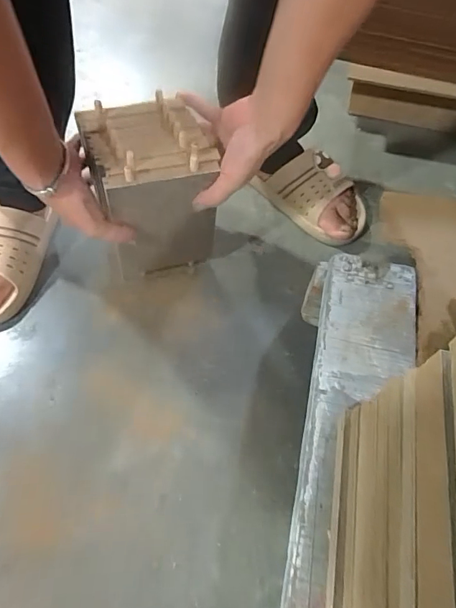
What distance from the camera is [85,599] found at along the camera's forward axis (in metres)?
0.401

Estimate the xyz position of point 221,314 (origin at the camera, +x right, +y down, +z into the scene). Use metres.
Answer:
(-0.008, 0.013, 0.560)

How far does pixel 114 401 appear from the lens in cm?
49.7

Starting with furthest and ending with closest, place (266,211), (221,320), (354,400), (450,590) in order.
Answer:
(266,211) > (221,320) > (354,400) > (450,590)

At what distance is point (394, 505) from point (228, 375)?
28.2 centimetres

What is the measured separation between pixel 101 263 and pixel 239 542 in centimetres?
35.9

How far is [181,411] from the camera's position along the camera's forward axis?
1.610 ft

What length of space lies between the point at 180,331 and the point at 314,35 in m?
0.345

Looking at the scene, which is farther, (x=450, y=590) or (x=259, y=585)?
(x=259, y=585)

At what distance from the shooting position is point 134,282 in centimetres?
56.5

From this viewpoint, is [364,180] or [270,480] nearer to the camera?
[270,480]

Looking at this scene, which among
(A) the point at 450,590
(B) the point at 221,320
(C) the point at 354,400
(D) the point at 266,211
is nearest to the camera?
(A) the point at 450,590

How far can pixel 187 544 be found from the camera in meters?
0.423

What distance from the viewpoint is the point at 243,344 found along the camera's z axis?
1.771 ft

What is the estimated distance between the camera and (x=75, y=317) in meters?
0.542

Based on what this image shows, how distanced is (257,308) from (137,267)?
0.535ft

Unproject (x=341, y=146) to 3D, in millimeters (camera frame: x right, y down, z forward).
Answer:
(209, -291, 794)

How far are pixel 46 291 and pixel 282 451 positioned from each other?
0.344 meters

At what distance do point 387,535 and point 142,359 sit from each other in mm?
337

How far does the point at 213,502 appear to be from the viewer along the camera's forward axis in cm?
44.2

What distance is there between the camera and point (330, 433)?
36.3 centimetres

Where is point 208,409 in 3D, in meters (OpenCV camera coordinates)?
(-0.021, 0.116, 0.492)
